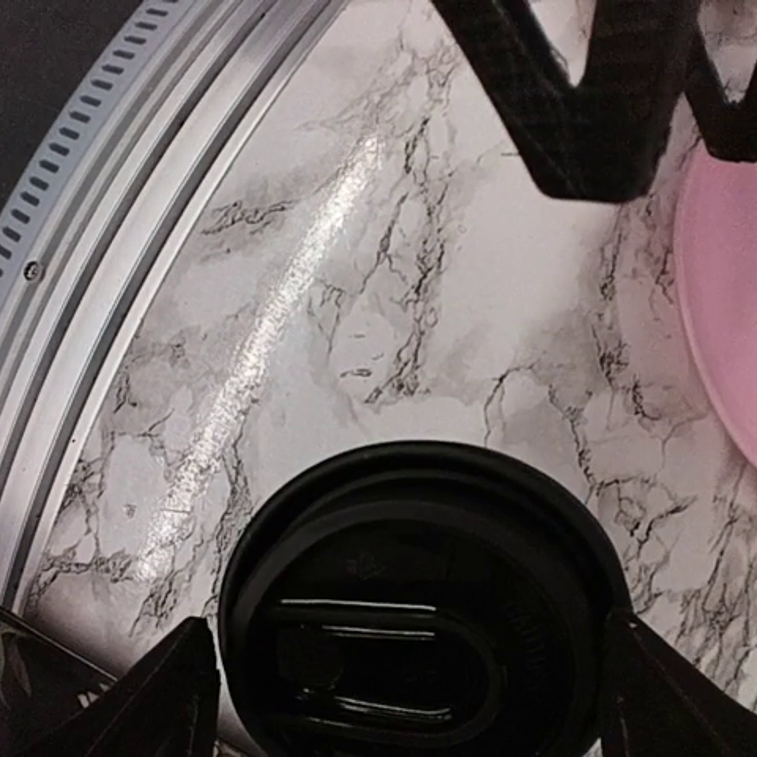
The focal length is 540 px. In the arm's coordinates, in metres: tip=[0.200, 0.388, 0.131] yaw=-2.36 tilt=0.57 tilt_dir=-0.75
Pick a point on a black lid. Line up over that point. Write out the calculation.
Black lid: pixel (420, 592)
Spot straight below the gripper: (408, 648)
Gap right in the picture ≈ 0.002 m
Gap up in the picture ≈ 0.011 m
Picture right, in the arm's axes = (cos(yaw), sin(yaw)) = (cos(-2.36), sin(-2.36)) = (-0.710, -0.704)
Picture up, in the arm's axes = (-sin(yaw), cos(yaw)) = (0.704, -0.710)
Move = gap right × picture right + gap up × picture up = 0.002 × (-0.710, -0.704) + 0.011 × (0.704, -0.710) = (0.006, -0.009) m
New position = tip + move = (0.200, 0.388) + (0.006, -0.009) = (0.206, 0.379) m
Distance to move = √(0.006² + (-0.009)²) = 0.011 m
Lined up already (within 0.02 m)? 0.011 < 0.02, so yes
